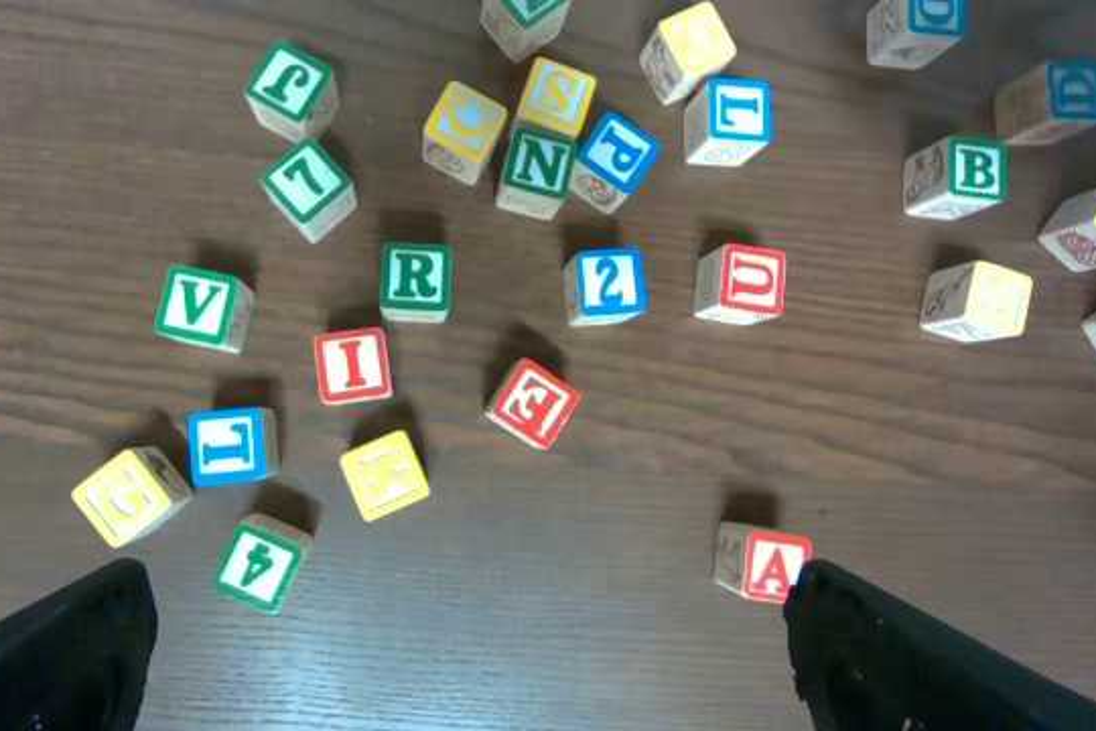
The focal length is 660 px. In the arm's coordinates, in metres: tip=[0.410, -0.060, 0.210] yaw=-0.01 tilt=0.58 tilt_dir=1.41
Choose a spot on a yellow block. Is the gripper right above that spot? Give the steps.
Yellow block: pixel (382, 466)
Going straight down, the gripper lands at: (418, 498)
Gap right in the image ~ -0.016 m
Gap up in the image ~ 0.014 m
Image right, in the arm's axes = (cos(yaw), sin(yaw)) = (cos(-0.01), sin(-0.01)) = (1.000, -0.010)
Image up, in the arm's axes = (-sin(yaw), cos(yaw)) = (0.010, 1.000)
Move = gap right * image right + gap up * image up = -0.016 * (1.000, -0.010) + 0.014 * (0.010, 1.000) = (-0.016, 0.014) m
Goal = tip + move = (0.410, -0.060) + (-0.016, 0.014) = (0.394, -0.046) m
Distance to move = sqrt((-0.016)**2 + 0.014**2) = 0.021 m
Lined up (within 0.02 m)? 0.021 >= 0.02, so no
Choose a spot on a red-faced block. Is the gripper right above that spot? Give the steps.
Red-faced block: pixel (534, 403)
Going straight down, the gripper lands at: (418, 498)
Gap right in the image ~ 0.049 m
Gap up in the image ~ 0.041 m
Image right, in the arm's axes = (cos(yaw), sin(yaw)) = (cos(-0.01), sin(-0.01)) = (1.000, -0.010)
Image up, in the arm's axes = (-sin(yaw), cos(yaw)) = (0.010, 1.000)
Move = gap right * image right + gap up * image up = 0.049 * (1.000, -0.010) + 0.041 * (0.010, 1.000) = (0.049, 0.041) m
Goal = tip + move = (0.410, -0.060) + (0.049, 0.041) = (0.459, -0.019) m
Distance to move = sqrt(0.049**2 + 0.041**2) = 0.064 m
Lined up (within 0.02 m)? 0.064 >= 0.02, so no
